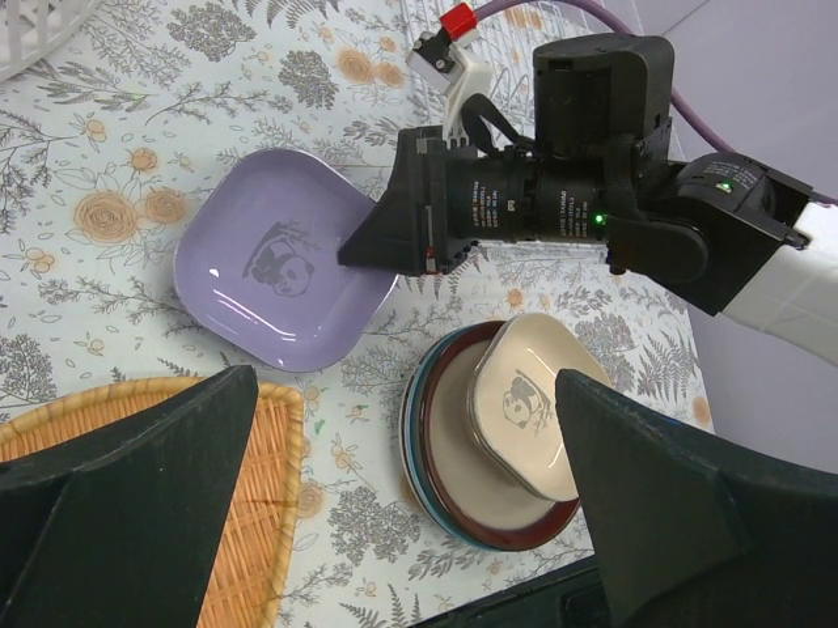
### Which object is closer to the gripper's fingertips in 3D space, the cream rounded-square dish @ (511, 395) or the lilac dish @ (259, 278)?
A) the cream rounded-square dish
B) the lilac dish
B)

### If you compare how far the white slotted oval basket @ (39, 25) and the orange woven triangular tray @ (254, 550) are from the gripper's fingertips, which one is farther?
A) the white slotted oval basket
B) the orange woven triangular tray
A)

